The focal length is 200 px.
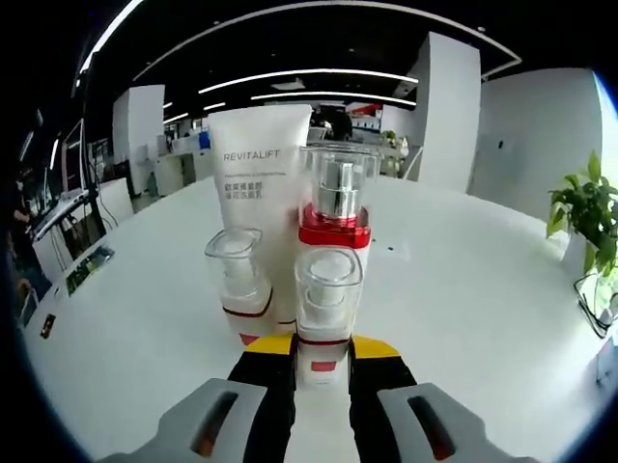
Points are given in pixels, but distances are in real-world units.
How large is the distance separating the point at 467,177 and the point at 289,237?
283.5cm

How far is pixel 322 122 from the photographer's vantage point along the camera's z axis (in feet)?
13.07

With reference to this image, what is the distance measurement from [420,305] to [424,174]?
2.45 meters

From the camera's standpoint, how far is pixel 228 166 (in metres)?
0.10

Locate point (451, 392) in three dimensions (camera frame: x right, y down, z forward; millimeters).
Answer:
(118, 138, 119)

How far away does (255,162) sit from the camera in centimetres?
9.6

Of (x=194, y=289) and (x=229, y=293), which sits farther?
(x=194, y=289)

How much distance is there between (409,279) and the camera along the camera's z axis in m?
0.26

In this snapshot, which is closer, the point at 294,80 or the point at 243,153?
the point at 243,153

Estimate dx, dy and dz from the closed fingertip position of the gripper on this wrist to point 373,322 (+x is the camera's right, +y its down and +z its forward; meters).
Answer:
(0.043, 0.030, 0.071)

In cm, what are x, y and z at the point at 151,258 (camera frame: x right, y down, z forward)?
(-29.5, 3.0, 26.0)

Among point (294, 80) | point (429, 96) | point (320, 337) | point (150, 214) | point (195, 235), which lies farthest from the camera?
point (294, 80)

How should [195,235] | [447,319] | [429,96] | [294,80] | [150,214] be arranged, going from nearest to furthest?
[447,319]
[195,235]
[150,214]
[429,96]
[294,80]

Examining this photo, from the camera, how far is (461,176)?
206.7 centimetres

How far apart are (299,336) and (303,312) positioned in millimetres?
16

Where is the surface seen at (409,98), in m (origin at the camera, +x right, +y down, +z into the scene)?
(2.402, -3.918, 4.187)

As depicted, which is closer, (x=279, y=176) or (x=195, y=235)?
(x=279, y=176)

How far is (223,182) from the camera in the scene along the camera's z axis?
10.0cm

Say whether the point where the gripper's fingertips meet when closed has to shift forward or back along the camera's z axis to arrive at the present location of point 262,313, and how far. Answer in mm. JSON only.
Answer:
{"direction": "back", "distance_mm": 20}

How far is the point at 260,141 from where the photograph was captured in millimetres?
92

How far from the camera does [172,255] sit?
0.27 m

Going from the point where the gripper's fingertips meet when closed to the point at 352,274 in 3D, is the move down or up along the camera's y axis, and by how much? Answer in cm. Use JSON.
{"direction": "up", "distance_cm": 4.1}

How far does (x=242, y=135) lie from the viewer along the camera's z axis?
0.09m

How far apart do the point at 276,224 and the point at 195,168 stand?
293.1 cm

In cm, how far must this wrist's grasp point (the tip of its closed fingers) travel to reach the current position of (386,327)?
9.3

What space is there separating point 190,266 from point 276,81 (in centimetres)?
590.3

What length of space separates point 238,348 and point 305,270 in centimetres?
13.6
